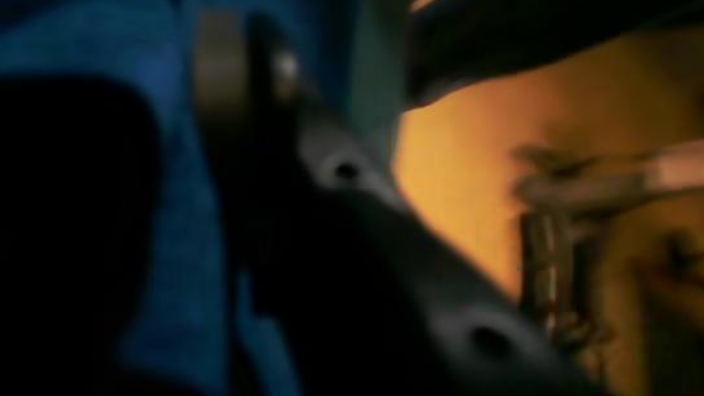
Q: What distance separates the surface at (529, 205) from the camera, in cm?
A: 208.0 cm.
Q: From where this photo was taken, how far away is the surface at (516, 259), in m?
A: Estimated at 1.962 m.
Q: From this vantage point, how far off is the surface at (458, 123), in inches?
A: Looks like 73.8 in.
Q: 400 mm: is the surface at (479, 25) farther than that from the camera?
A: Yes
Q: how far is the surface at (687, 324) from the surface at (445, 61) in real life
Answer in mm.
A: Somewhere around 2027 mm.
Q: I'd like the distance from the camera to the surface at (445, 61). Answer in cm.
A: Close to 90.1 cm.
